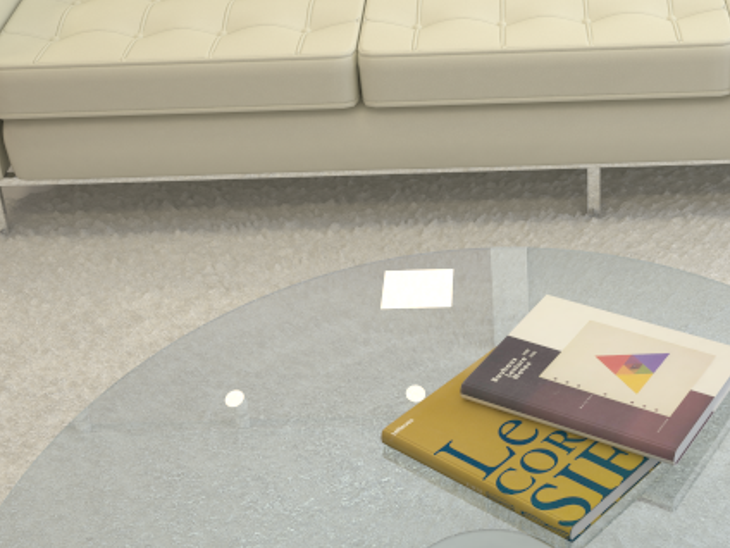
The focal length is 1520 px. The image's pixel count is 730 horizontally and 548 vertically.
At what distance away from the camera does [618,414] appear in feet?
6.64

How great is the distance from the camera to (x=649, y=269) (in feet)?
7.93

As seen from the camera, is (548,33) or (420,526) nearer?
(420,526)

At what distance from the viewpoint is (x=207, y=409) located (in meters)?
2.21

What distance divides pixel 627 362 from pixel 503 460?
0.82 ft

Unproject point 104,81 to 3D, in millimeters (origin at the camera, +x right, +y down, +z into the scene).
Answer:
(-536, -397, 3199)

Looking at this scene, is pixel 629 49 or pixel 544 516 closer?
pixel 544 516

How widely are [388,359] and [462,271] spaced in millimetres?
259

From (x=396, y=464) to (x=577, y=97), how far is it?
1.30 metres

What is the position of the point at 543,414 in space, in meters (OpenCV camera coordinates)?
(0.24, 0.19, 2.05)

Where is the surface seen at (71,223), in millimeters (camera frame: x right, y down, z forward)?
(-659, -116, 3511)

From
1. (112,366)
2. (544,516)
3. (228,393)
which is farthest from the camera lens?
(112,366)

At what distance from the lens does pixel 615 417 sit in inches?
79.5

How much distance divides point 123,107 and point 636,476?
1633mm

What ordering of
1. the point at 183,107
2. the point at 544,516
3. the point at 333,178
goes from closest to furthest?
the point at 544,516 → the point at 183,107 → the point at 333,178

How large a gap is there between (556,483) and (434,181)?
1.64 meters

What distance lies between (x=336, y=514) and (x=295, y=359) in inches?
14.2

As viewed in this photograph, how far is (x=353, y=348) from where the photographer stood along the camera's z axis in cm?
230

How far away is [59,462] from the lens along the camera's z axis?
2.13 meters

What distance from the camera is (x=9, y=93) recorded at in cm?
323

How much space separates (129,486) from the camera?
207 cm

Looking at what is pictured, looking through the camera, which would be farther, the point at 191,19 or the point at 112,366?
the point at 191,19

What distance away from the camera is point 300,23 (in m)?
3.31
